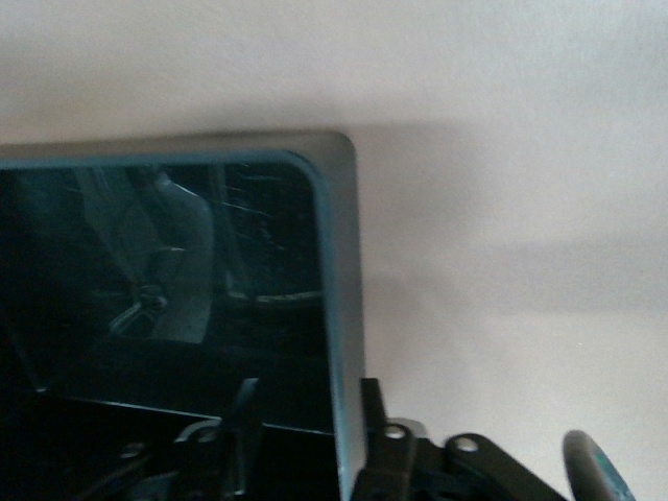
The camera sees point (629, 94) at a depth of 18.0 cm.
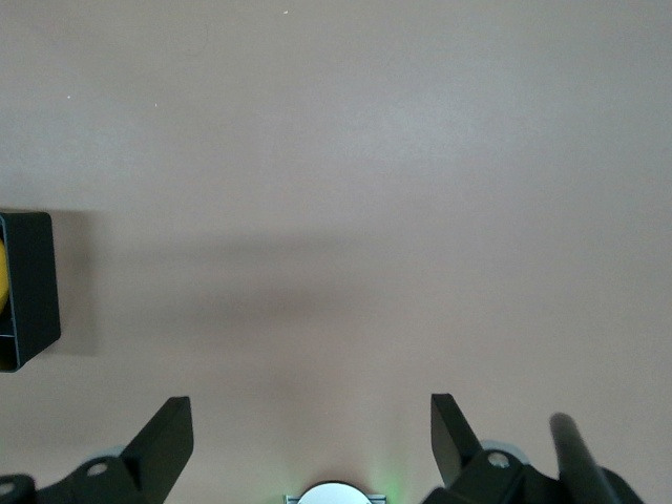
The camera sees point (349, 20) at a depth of 59.1 cm.
